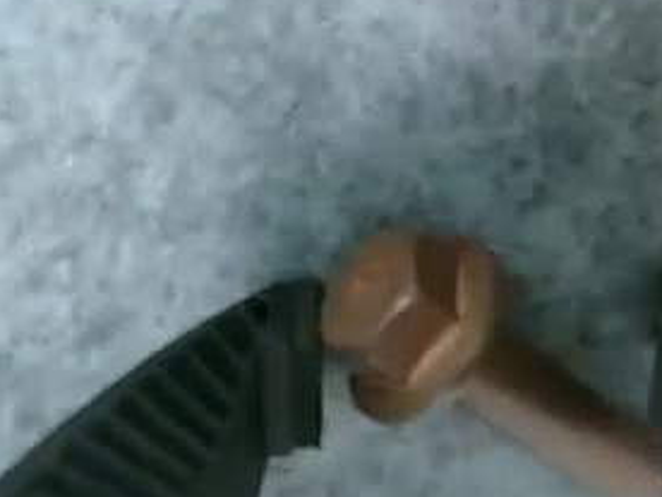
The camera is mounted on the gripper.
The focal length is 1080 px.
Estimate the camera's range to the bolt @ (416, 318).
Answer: Estimated at 10.1 cm.
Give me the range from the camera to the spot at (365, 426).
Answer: Depth: 12.9 cm.
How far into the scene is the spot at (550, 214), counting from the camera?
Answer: The depth is 11.6 cm.
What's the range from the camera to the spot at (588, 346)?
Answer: Its depth is about 12.5 cm.
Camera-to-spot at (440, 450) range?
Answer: I'd estimate 13.1 cm.
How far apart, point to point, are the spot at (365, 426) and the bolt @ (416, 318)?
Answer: I get 3.1 cm.
